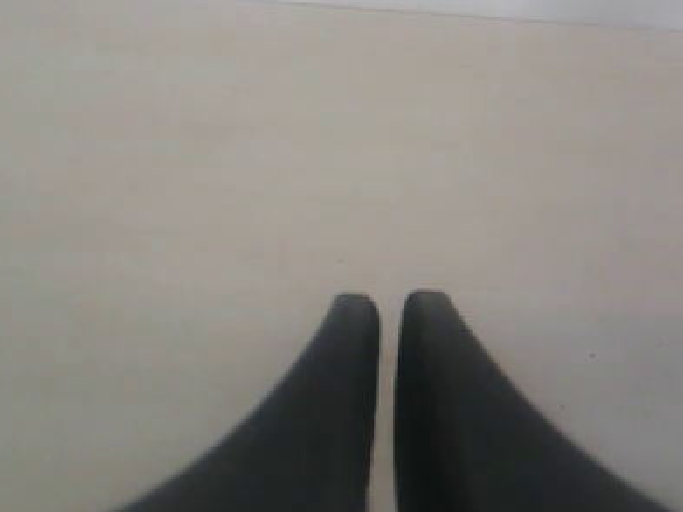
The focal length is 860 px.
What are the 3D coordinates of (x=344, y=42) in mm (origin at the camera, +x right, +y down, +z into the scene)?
(2, -155, 616)

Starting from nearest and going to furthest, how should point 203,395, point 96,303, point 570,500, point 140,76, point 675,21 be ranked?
1. point 570,500
2. point 203,395
3. point 96,303
4. point 140,76
5. point 675,21

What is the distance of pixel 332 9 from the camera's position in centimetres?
66.2

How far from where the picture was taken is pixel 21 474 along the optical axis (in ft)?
1.07

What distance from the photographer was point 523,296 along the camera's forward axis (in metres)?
0.41

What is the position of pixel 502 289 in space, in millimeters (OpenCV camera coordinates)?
(77, 16, 414)

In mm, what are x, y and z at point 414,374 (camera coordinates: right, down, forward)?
(8, 13, 97)

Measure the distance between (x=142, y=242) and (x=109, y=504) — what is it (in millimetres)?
145

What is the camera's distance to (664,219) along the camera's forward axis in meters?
0.47

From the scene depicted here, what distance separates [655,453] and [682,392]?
1.52 inches

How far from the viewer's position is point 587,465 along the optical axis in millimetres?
75

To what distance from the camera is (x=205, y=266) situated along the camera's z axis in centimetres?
41.6

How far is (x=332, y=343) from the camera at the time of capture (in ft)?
0.33

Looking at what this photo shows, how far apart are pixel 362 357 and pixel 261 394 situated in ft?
0.88

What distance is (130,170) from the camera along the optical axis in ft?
1.56

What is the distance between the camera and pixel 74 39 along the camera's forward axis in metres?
0.59

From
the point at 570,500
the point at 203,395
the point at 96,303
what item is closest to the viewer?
the point at 570,500

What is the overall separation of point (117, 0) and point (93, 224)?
27.7 cm

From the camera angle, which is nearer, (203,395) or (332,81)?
(203,395)

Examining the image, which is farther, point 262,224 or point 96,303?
point 262,224

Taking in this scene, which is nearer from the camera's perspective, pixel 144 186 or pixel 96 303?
pixel 96 303

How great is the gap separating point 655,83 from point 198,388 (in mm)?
407

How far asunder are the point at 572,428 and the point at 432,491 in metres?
0.29
